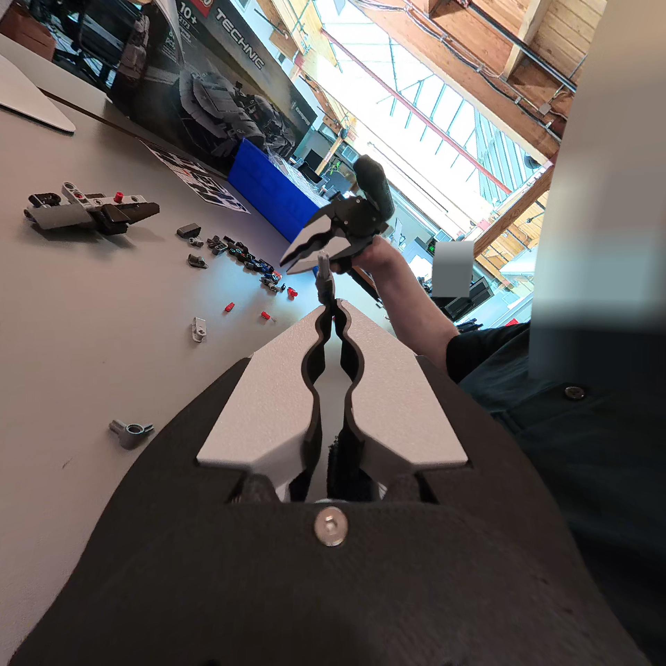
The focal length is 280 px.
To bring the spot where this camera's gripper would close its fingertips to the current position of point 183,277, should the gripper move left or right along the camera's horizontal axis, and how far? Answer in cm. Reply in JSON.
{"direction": "left", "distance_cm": 14.2}

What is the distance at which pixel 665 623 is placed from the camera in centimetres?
13.3

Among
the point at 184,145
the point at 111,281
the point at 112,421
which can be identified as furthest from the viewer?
the point at 184,145

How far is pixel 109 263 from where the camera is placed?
213 millimetres

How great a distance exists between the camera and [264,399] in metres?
0.079

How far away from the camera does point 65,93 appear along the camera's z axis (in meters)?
0.399

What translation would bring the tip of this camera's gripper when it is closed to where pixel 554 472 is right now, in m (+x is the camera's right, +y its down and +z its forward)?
(0.166, 0.120, 0.058)

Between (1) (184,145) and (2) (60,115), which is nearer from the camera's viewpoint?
(2) (60,115)

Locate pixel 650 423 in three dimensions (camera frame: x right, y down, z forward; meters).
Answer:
(0.225, 0.064, 0.198)

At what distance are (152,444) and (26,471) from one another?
8.6 cm

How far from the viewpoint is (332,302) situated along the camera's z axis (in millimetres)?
132

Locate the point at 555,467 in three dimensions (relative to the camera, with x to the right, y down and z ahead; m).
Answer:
(0.169, 0.101, 0.212)

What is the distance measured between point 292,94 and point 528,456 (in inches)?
33.26

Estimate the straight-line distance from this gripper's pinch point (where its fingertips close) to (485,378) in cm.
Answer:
28.5

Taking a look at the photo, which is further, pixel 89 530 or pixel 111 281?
pixel 111 281

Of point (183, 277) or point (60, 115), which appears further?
point (60, 115)

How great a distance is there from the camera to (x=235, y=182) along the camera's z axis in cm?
67.3

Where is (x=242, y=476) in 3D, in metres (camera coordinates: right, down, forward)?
(-0.020, 0.032, 0.061)

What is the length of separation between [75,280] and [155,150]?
0.434 metres

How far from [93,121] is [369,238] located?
16.54 inches

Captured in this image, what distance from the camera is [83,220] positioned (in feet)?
0.670

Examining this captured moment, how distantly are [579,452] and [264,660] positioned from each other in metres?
0.264

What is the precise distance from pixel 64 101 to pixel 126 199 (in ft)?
0.979

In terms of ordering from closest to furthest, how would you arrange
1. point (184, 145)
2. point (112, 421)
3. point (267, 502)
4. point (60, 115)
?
1. point (267, 502)
2. point (112, 421)
3. point (60, 115)
4. point (184, 145)

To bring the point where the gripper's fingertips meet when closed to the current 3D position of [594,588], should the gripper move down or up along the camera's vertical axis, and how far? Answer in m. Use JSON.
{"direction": "down", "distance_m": 0.057}

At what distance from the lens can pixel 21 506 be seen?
0.099m

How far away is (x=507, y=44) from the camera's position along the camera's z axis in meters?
3.269
